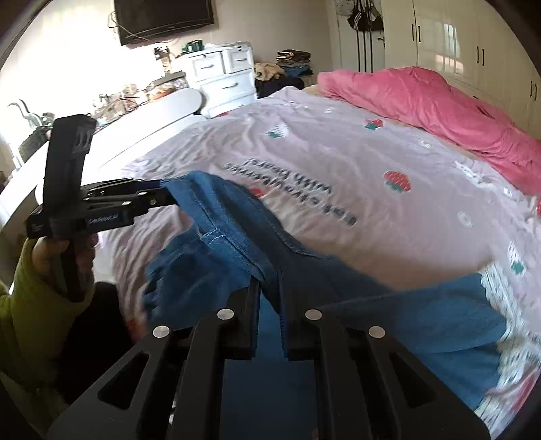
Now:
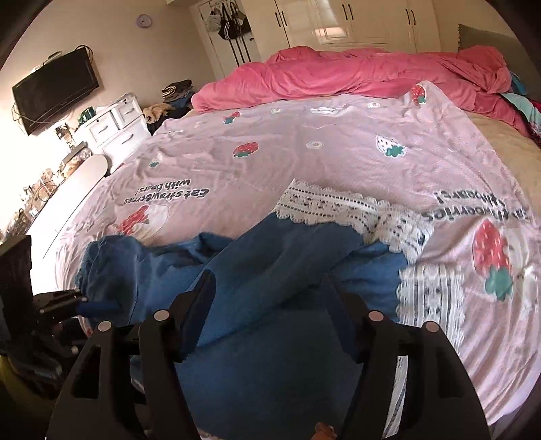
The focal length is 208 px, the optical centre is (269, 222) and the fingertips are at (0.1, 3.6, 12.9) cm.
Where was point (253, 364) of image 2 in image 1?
out of view
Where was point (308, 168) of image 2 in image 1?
[459, 252]
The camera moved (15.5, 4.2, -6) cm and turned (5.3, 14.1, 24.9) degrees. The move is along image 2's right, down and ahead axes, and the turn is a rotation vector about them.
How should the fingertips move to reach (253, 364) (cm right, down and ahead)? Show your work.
Same point in image 1: out of view, so can't triangulate
Estimated depth ≈ 14.1 cm
Right of the camera ≈ -1.3 cm
Down from the camera ≈ 11.7 cm
From the fingertips = (right, down, depth) − fingertips = (-1.3, 11.7, 14.1) − (0.1, 3.6, 12.9) = (-1.4, 8.1, 1.2) cm
Would closing now pinch that exact spot? no
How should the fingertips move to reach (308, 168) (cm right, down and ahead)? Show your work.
Same point in image 1: (459, 252)
Lens distortion: too large to triangulate
Estimated depth ≈ 32.8 cm
Right of the camera ≈ 6.5 cm
Down from the camera ≈ -8.7 cm
From the fingertips = (right, down, depth) − fingertips = (6.5, -8.7, 32.8) − (0.1, 3.6, 12.9) = (6.4, -12.3, 19.9) cm
Would closing now pinch that exact spot? no
